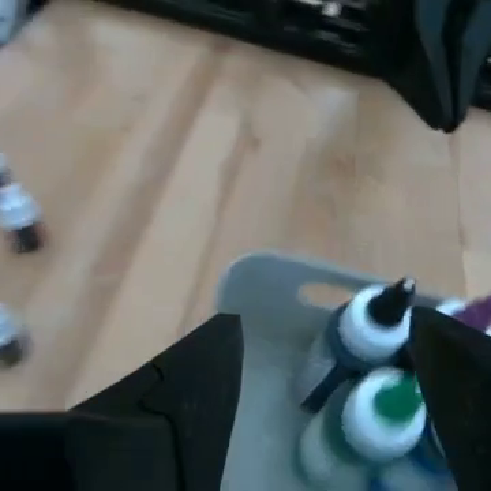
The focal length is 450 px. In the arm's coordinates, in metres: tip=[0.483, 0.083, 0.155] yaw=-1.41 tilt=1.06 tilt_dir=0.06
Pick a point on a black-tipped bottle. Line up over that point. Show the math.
Black-tipped bottle: pixel (377, 322)
Spot straight below the gripper: (253, 474)
Gap right in the picture ≈ 0.035 m
Gap up in the picture ≈ 0.035 m
Picture right, in the arm's axes = (cos(yaw), sin(yaw)) = (cos(-1.41), sin(-1.41)) = (0.160, -0.987)
Picture up, in the arm's axes = (-sin(yaw), cos(yaw)) = (0.987, 0.160)
Move = gap right * picture right + gap up * picture up = 0.035 * (0.160, -0.987) + 0.035 * (0.987, 0.160) = (0.040, -0.029) m
Target = tip + move = (0.483, 0.083) + (0.040, -0.029) = (0.523, 0.054) m
Length of the move = sqrt(0.040^2 + (-0.029)^2) = 0.049 m
Already lined up (within 0.02 m)? 0.049 >= 0.02, so no
